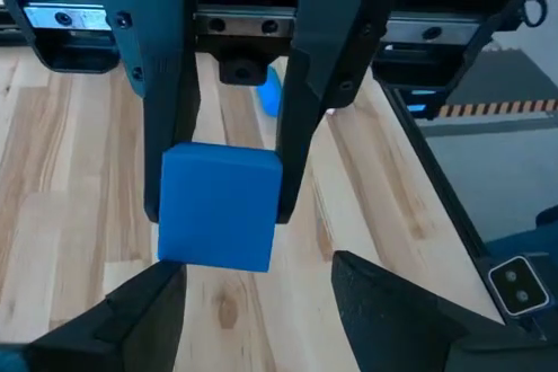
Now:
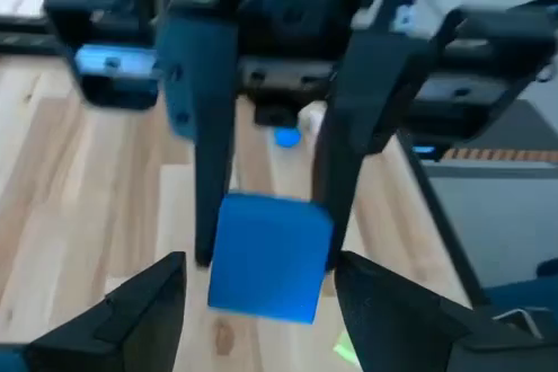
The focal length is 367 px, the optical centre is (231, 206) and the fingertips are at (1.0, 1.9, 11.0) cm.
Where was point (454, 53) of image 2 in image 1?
out of view
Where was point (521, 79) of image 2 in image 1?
[494, 15]
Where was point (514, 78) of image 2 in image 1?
[487, 14]
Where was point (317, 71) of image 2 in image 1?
[279, 18]
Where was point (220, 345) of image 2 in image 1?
[223, 319]
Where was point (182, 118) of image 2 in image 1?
[137, 75]
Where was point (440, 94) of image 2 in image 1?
[409, 35]
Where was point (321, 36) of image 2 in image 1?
out of view
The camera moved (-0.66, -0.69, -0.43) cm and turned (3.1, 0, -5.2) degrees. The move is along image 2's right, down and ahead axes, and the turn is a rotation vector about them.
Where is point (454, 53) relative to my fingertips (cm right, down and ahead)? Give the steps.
Match in image 1: out of view, so can't triangulate
Estimated depth ≈ 13.9 cm
Right of the camera ≈ 8.6 cm
Down from the camera ≈ -5.9 cm
From the fingertips = (right, down, depth) - fingertips = (8.6, -5.9, 13.9) - (1.0, 1.9, 11.0) = (7.6, -7.8, 2.9) cm
Between the fingers? no
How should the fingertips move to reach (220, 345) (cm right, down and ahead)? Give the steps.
Match in image 1: (223, 319)
Lens distortion: small
With the camera's turn undone = (223, 319) rotated by (-3.1, 0, 5.2) degrees = (212, 340)
Parallax in x = 212 - 220 = -8 px, too small to triangulate
Estimated depth ≈ 31.4 cm
Right of the camera = (x - centre x) × depth / focal length = (220 - 231) × 31.4 / 367 = -0.9 cm
Down from the camera = (y - centre y) × depth / focal length = (345 - 206) × 31.4 / 367 = 11.9 cm
From the fingertips = (right, down, depth) - fingertips = (-0.9, 11.9, 31.4) - (1.0, 1.9, 11.0) = (-1.9, 10.0, 20.4) cm
Between the fingers? no
